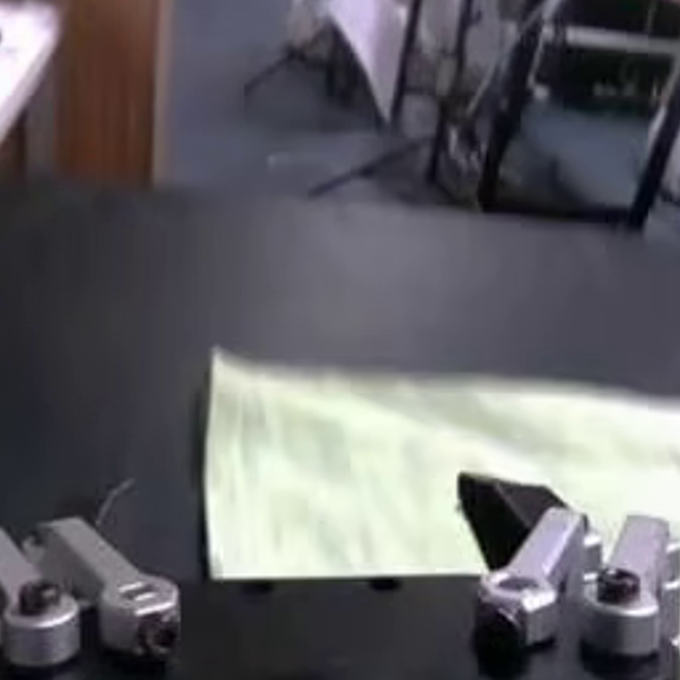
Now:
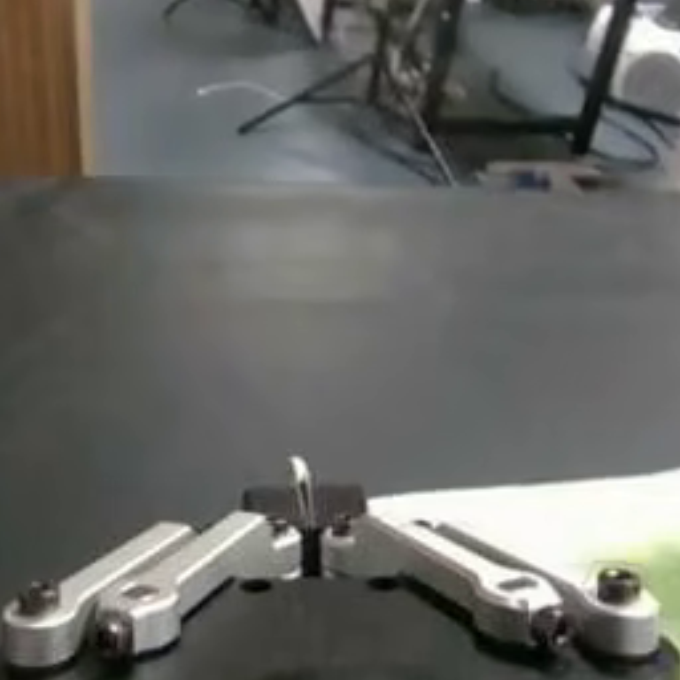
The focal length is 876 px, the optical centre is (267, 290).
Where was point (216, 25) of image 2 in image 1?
[292, 102]
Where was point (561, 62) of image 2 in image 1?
[622, 157]
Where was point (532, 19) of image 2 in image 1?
[598, 116]
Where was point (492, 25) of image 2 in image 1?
[558, 119]
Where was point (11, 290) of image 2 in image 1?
[85, 251]
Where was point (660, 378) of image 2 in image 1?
[578, 356]
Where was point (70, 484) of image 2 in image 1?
[113, 371]
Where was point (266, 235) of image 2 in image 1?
[284, 233]
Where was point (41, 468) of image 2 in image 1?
[94, 360]
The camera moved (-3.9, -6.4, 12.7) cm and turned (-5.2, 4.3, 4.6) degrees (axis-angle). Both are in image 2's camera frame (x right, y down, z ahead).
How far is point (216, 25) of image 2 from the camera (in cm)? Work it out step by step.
Match in image 1: (292, 102)
Lens distortion: small
With the camera's turn undone = (292, 102) rotated by (5.2, -4.3, -4.6) degrees = (207, 18)
Parallax in x = 207 - 216 = -9 px, too small to triangulate
Estimated depth: about 318.9 cm
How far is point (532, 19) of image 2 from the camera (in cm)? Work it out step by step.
Match in image 1: (598, 116)
Lens distortion: small
With the camera's turn undone = (598, 116) rotated by (5.2, -4.3, -4.6) degrees = (514, 13)
Parallax in x = 514 - 532 = -18 px
Pixels from centre = 514 - 267 = 247 px
Depth = (focal length * move right - pixels from centre * move ahead) / parallax = (876 * (-3.9) - 247 * 12.7) / (-18) = (-3416.4 - 3136.9) / (-18) = -6553.3 / (-18) = 364.1 cm
